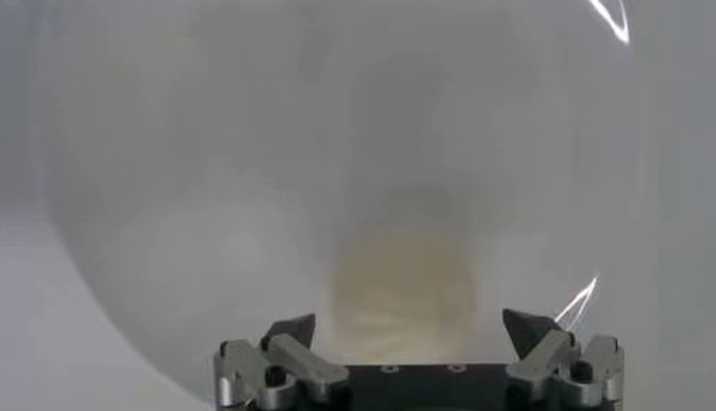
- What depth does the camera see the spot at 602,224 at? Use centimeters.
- It's 29.8 centimetres away.
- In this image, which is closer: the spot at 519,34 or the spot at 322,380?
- The spot at 322,380, it seems.
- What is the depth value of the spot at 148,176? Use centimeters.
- The camera is 23.1 centimetres from the spot at 148,176.
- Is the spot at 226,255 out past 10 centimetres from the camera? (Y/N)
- Y.
